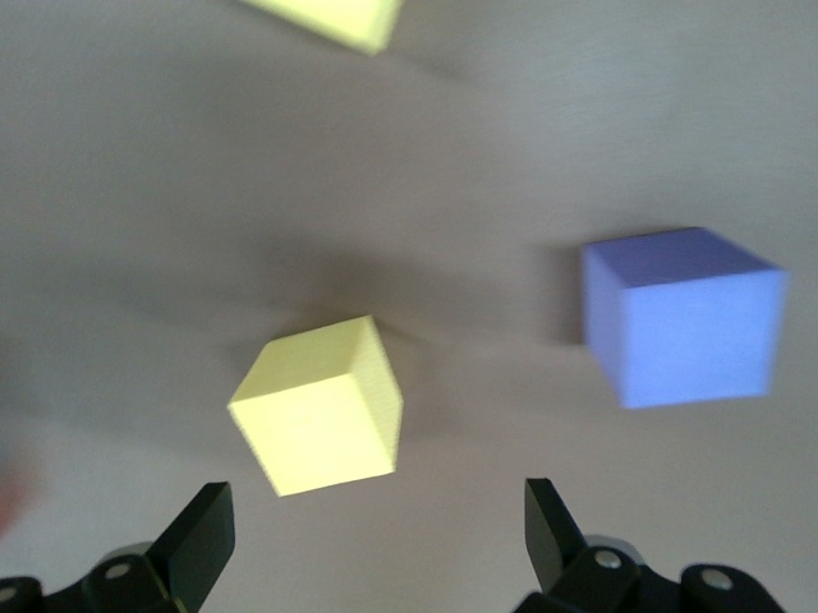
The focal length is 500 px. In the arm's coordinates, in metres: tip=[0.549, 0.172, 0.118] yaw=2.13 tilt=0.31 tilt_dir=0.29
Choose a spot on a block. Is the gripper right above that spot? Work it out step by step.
Block: at (685, 307)
Going straight down, the gripper lands at: (408, 328)
Gap right in the picture ≈ 0.118 m
Gap up in the picture ≈ 0.039 m
Picture right, in the arm's axes = (cos(yaw), sin(yaw)) = (cos(2.13), sin(2.13)) = (-0.531, 0.848)
Picture up, in the arm's axes = (-sin(yaw), cos(yaw)) = (-0.848, -0.531)
Move = gap right * picture right + gap up * picture up = 0.118 * (-0.531, 0.848) + 0.039 * (-0.848, -0.531) = (-0.096, 0.079) m
Goal = tip + move = (0.549, 0.172) + (-0.096, 0.079) = (0.453, 0.251) m
Distance to move = sqrt((-0.096)^2 + 0.079^2) = 0.124 m
Lined up (within 0.02 m)? 0.124 >= 0.02, so no
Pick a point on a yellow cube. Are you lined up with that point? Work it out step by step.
Yellow cube: at (362, 24)
Going straight down, the gripper lands at: (408, 328)
Gap right in the picture ≈ -0.009 m
Gap up in the picture ≈ 0.142 m
Picture right, in the arm's axes = (cos(yaw), sin(yaw)) = (cos(2.13), sin(2.13)) = (-0.531, 0.848)
Picture up, in the arm's axes = (-sin(yaw), cos(yaw)) = (-0.848, -0.531)
Move = gap right * picture right + gap up * picture up = -0.009 * (-0.531, 0.848) + 0.142 * (-0.848, -0.531) = (-0.116, -0.083) m
Goal = tip + move = (0.549, 0.172) + (-0.116, -0.083) = (0.433, 0.089) m
Distance to move = sqrt((-0.116)^2 + (-0.083)^2) = 0.143 m
Lined up (within 0.02 m)? 0.143 >= 0.02, so no
